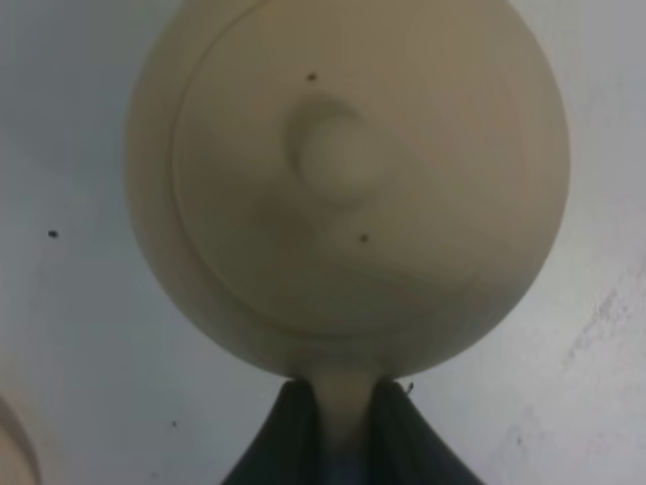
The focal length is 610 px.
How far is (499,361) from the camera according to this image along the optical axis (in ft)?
0.702

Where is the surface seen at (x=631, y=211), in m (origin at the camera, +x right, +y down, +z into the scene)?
(0.099, -0.009, 0.198)

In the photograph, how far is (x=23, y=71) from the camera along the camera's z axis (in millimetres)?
194

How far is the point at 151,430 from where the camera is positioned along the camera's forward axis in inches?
8.98

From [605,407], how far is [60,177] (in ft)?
0.658

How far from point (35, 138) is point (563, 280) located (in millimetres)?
179

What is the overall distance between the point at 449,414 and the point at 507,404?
0.066 feet

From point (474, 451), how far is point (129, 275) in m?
0.137

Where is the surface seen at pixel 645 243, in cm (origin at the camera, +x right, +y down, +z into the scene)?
(10.4, 0.1, 20.1)

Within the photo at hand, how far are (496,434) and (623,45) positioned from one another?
135mm

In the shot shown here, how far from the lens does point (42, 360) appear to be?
0.223 metres

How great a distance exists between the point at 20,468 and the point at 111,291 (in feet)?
0.262

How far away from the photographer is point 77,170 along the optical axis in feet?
0.661

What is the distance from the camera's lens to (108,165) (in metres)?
0.200

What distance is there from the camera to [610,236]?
0.201m

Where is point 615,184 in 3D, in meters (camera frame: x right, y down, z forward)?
(0.093, -0.018, 0.197)

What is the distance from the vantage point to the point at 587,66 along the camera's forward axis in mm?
188

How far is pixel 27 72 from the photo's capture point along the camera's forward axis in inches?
7.64
